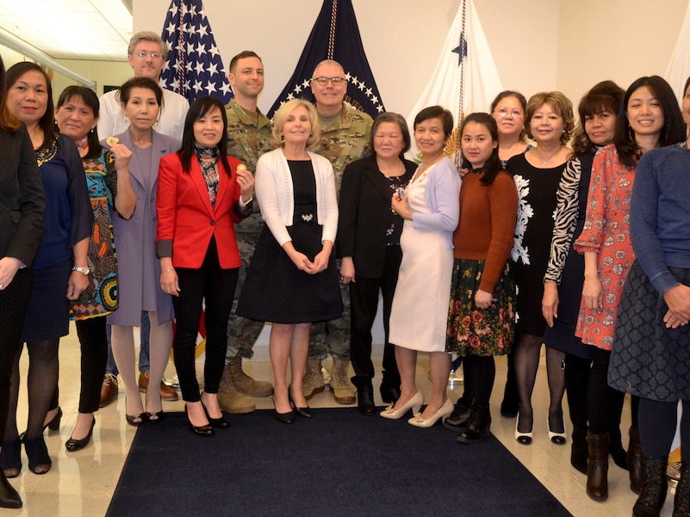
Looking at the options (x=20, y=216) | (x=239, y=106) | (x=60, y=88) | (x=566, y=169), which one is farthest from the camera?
(x=60, y=88)

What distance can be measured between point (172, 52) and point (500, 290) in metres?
2.68

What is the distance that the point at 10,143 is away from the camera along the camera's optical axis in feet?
7.58

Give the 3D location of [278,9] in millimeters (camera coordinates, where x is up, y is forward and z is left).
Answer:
(1778, 4589, 472)

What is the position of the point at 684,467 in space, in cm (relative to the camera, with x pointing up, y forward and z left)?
(-76, 229, -124)

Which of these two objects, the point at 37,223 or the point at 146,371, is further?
the point at 146,371

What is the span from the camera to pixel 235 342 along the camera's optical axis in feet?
12.0

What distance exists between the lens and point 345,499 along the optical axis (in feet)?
8.13

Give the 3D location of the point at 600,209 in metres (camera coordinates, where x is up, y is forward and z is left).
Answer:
(0.19, 2.49, -1.01)

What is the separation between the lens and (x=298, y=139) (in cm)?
320

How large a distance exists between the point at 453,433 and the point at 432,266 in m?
0.85

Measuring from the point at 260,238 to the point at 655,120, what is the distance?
1.89m

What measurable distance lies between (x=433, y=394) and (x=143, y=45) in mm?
2486

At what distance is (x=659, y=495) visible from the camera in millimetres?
2297

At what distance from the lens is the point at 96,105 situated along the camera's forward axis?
294 cm

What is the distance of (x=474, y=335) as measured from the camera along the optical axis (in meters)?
2.97

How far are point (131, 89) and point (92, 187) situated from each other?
513mm

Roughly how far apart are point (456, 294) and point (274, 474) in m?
1.17

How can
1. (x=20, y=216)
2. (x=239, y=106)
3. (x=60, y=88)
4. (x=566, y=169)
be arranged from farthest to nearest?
(x=60, y=88), (x=239, y=106), (x=566, y=169), (x=20, y=216)

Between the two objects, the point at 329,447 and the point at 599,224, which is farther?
the point at 329,447

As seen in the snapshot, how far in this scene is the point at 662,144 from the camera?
8.01 ft

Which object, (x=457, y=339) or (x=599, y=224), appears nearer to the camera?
(x=599, y=224)

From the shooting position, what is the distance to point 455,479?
2658 mm
